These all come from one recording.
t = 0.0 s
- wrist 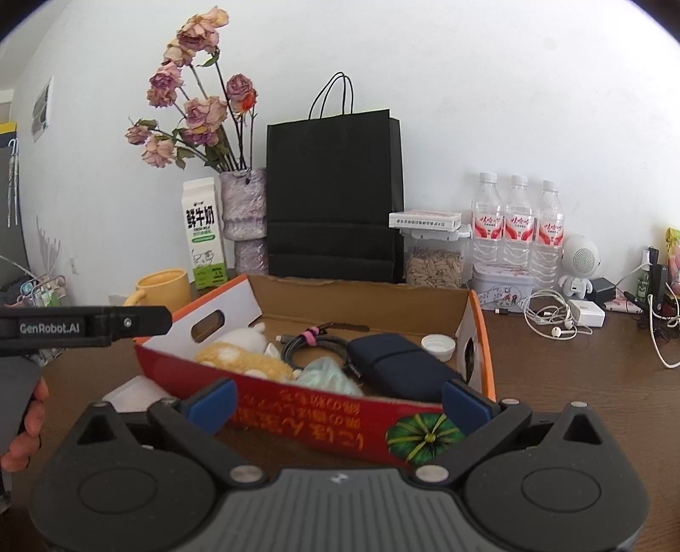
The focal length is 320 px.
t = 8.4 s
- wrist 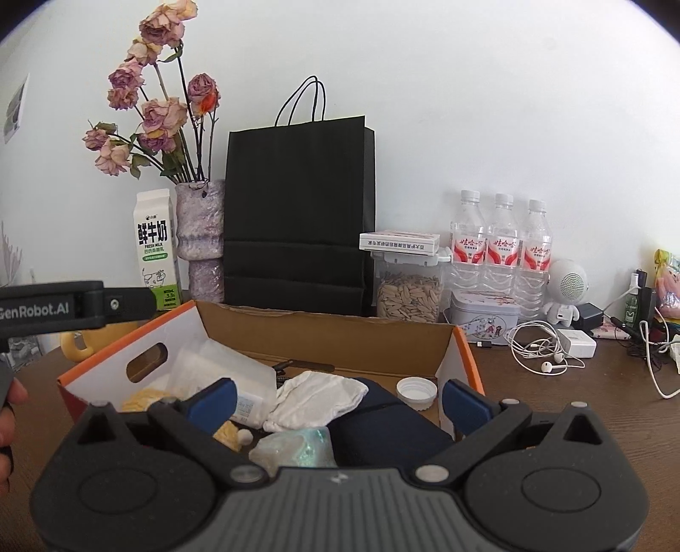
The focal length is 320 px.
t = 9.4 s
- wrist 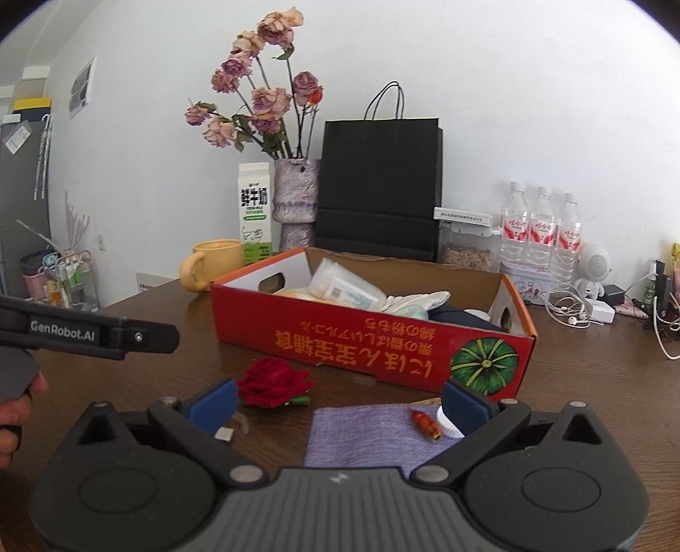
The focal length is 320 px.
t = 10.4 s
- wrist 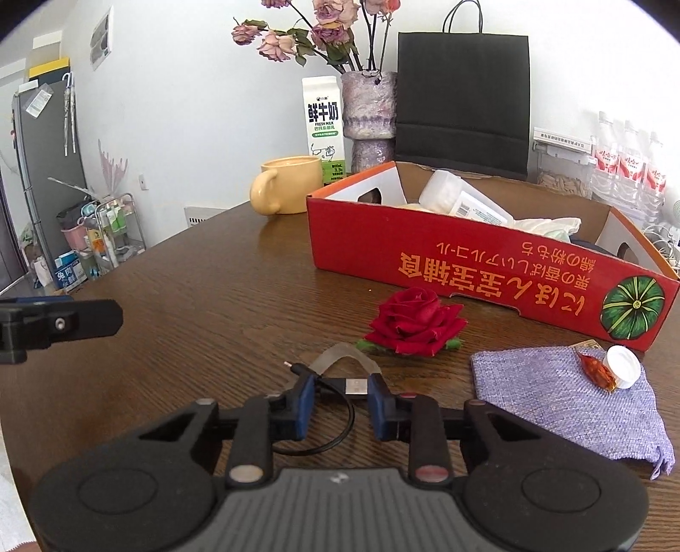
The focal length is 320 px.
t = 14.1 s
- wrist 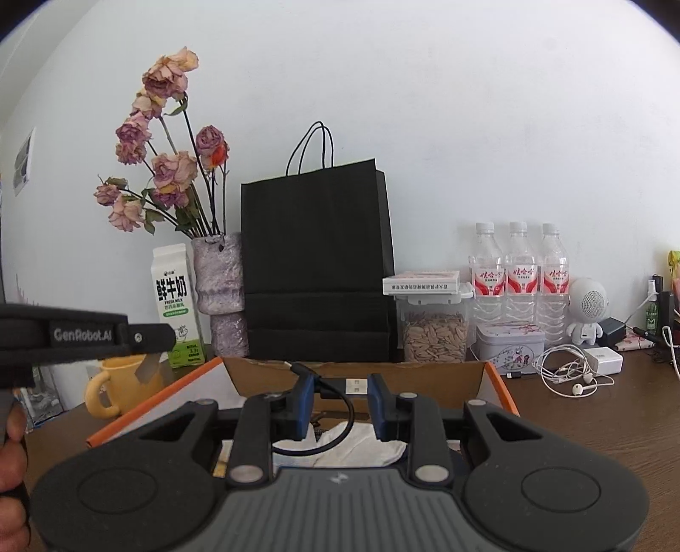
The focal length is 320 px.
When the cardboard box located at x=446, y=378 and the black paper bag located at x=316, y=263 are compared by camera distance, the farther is the black paper bag.
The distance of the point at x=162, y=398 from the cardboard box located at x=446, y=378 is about 29.9 cm.
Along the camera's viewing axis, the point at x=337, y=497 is 4.9 cm out.
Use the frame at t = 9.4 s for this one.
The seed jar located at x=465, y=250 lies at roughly 55.9 cm from the camera.
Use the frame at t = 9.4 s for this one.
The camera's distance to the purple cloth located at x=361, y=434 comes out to 20.3 cm.
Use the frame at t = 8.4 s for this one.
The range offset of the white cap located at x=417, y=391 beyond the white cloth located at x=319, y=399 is 6.3 cm.
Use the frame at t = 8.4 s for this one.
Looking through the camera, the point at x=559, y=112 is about 39.8 cm away.
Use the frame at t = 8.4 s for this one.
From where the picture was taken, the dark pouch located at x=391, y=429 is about 20.7 cm away.
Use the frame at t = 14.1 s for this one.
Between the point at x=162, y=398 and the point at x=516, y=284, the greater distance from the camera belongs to the point at x=516, y=284.
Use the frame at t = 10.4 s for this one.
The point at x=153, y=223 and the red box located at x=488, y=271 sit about 167.0 cm from each other.
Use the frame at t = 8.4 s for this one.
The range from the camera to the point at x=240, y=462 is 5.9 cm.
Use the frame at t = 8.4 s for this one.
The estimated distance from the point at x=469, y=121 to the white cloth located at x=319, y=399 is 51.8 cm.
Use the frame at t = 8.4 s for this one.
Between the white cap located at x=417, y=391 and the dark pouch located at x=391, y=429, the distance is 10.2 cm.
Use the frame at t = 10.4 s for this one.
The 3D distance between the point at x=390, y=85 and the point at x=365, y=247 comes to 45.6 cm.
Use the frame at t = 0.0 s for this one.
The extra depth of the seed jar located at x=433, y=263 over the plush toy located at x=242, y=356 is 23.1 cm.
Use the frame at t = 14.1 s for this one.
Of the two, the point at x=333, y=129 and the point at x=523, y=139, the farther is the point at x=333, y=129.
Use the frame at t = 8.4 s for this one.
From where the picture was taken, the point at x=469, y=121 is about 45.7 cm away.
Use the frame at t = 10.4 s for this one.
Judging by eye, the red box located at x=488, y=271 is 21.6 cm from the camera.
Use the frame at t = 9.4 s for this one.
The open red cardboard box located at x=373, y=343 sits 27.4 cm from the camera.
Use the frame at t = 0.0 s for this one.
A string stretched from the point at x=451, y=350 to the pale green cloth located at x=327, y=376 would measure 17.7 cm.
